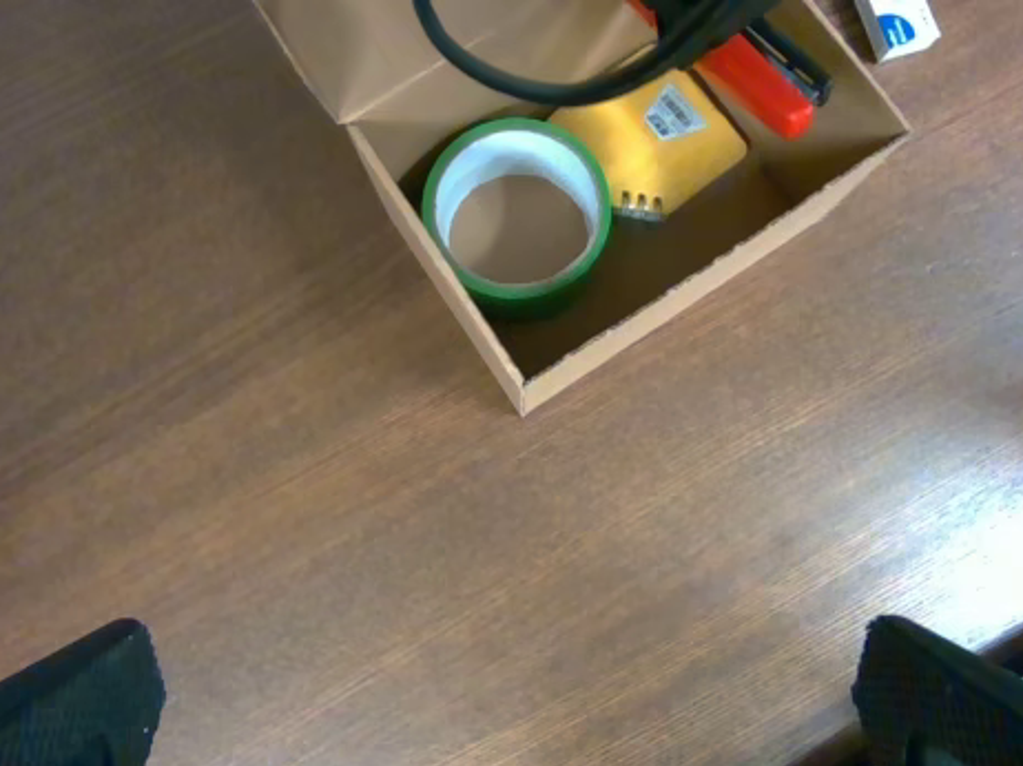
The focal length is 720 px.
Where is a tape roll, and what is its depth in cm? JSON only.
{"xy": [512, 147], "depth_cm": 36.2}
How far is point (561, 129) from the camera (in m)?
0.35
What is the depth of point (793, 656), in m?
0.36
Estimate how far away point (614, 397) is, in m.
0.38
